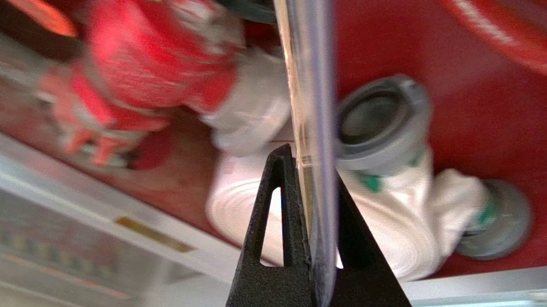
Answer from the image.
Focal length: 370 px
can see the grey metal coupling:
Yep
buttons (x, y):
Not found
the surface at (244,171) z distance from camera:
363 mm
